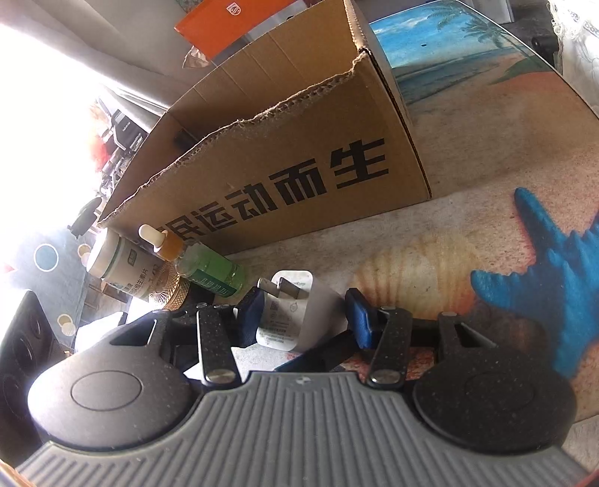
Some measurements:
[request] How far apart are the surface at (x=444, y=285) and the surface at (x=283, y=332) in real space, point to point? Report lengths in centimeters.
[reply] 10
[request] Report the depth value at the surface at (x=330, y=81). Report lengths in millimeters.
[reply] 111
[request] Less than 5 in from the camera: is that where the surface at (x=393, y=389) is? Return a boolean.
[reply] True
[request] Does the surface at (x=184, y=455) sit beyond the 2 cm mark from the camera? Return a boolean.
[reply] True
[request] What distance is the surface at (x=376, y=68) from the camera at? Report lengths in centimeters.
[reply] 11
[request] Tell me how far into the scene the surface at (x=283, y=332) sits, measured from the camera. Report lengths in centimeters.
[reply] 13
